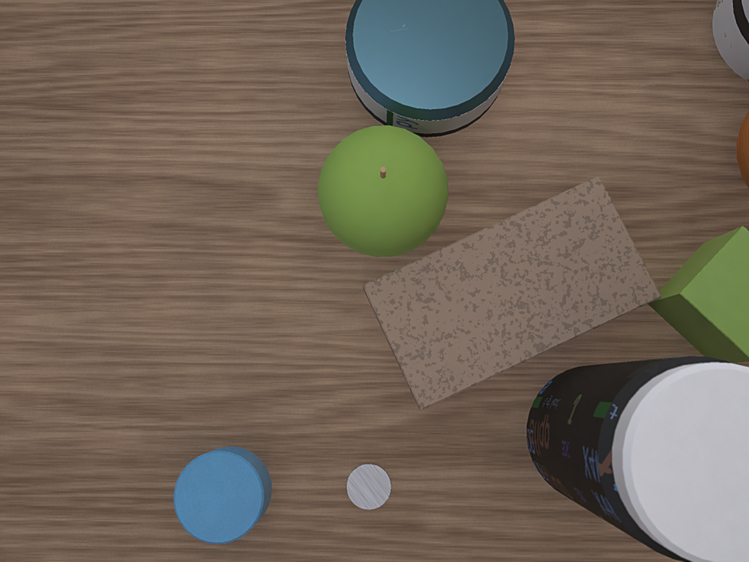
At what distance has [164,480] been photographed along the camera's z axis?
15.26 inches

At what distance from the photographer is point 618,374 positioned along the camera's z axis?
0.927 feet

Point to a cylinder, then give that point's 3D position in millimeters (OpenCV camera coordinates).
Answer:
(222, 495), at (-71, 100, 359)

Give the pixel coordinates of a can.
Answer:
(428,61)

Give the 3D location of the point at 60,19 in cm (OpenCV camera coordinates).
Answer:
(-17.2, -14.3, 42.1)

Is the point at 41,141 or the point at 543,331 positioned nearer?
the point at 543,331

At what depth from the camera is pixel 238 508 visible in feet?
1.174

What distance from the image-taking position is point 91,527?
0.385 m

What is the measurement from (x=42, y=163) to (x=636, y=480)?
1.099 feet

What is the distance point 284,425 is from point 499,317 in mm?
121

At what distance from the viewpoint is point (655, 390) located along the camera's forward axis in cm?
24.1

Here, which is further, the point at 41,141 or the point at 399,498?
the point at 41,141

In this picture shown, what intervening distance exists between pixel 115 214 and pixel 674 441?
11.70 inches

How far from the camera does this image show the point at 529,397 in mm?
391

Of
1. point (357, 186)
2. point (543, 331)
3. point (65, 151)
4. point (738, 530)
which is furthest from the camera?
point (65, 151)

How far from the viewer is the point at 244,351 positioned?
0.396 m

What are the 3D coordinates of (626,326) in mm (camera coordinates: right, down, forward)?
(130, 24, 396)

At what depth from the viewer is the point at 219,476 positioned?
0.360 metres

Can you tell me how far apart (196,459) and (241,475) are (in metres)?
0.022
